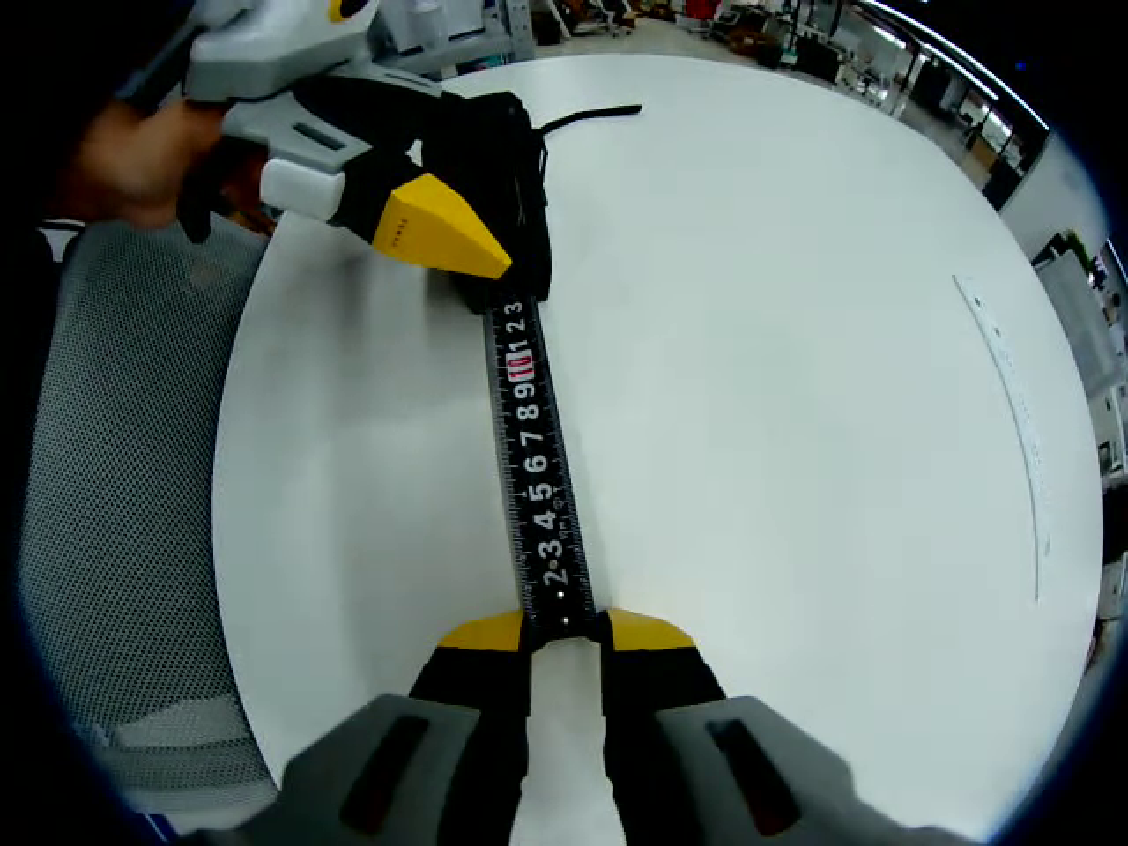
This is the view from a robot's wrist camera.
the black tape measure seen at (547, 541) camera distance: 11.8 centimetres.
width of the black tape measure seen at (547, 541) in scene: 2.3 centimetres.
